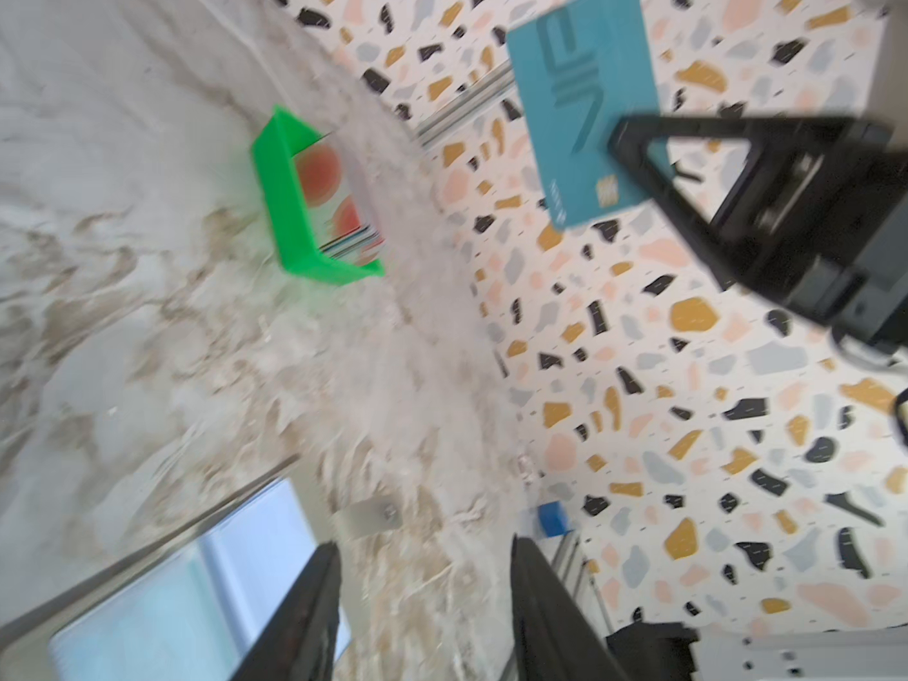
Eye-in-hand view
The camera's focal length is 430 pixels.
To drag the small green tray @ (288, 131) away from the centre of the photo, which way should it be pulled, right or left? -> left
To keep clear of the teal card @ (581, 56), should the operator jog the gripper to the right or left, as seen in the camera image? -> left
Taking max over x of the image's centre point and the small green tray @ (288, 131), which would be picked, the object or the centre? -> the centre
